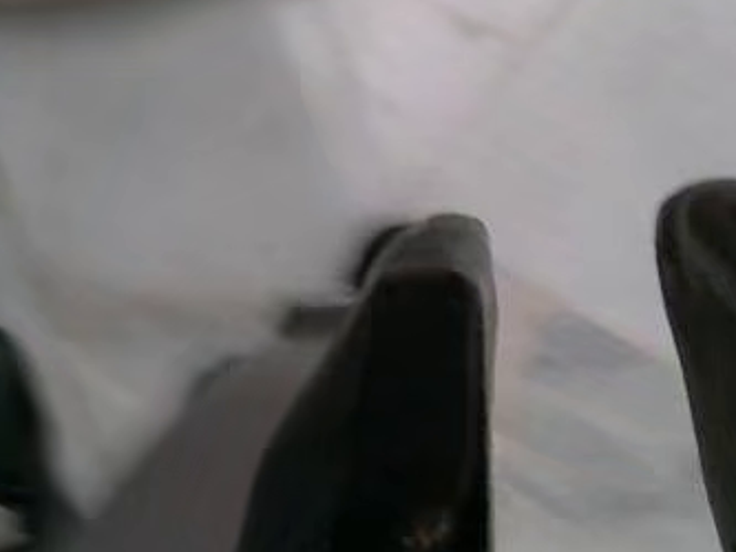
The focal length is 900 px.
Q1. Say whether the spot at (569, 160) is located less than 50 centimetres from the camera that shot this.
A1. no

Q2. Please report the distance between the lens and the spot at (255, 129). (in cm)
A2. about 64.8 centimetres

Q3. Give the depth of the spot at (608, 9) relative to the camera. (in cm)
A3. about 62.1 centimetres

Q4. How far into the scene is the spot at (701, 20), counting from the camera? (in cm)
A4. about 61.8 centimetres

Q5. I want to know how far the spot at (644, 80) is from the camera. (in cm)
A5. about 62.5 centimetres

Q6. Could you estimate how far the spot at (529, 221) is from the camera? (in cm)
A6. about 64.0 centimetres

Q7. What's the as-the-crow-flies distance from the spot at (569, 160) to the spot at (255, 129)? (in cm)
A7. about 22.9 centimetres

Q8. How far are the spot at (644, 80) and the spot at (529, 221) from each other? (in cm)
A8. about 13.3 centimetres

